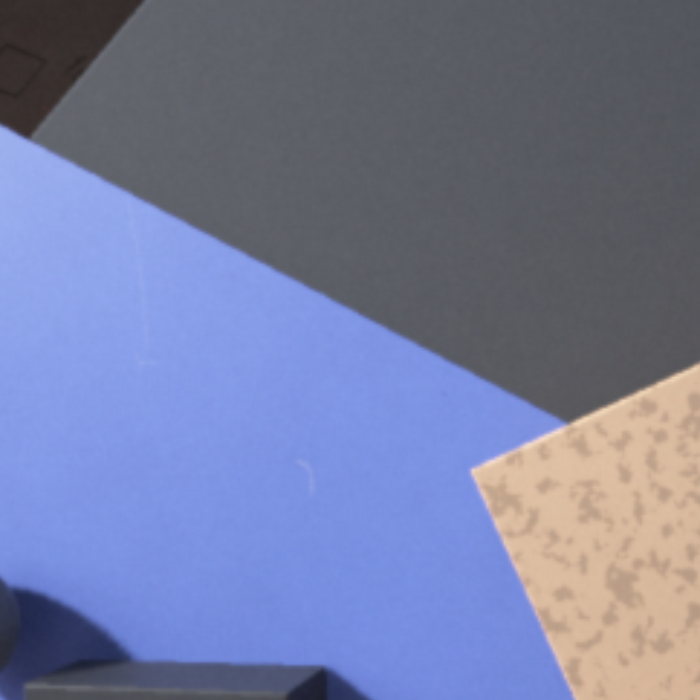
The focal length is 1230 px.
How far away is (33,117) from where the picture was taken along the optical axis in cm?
105.2

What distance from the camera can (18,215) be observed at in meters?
0.370

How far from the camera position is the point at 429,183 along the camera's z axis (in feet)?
1.094

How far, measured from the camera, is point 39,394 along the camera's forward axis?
0.368 metres

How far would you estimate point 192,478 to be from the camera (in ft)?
1.159

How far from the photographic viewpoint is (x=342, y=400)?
1.114 ft

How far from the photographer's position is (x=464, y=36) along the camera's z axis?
331mm
